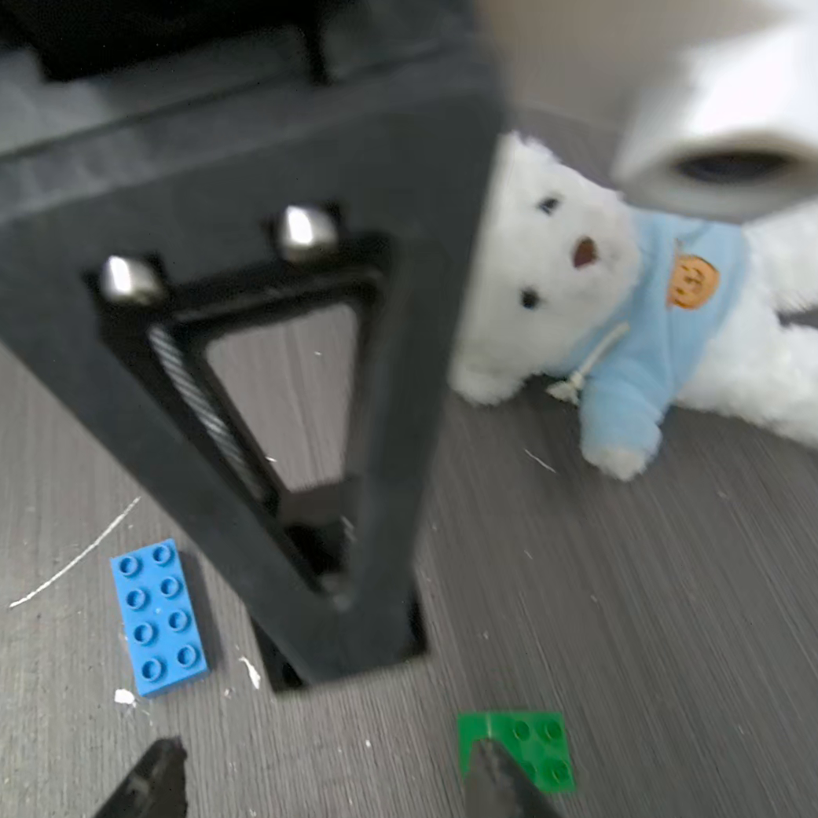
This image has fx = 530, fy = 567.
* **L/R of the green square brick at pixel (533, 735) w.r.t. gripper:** right
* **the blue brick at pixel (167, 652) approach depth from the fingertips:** 0.123 metres
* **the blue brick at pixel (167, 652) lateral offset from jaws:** left by 0.082 metres
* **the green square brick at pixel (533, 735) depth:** 0.249 metres
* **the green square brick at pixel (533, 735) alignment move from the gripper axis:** right by 0.091 metres, down by 0.131 metres
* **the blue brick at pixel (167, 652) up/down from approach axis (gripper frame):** down by 0.099 metres
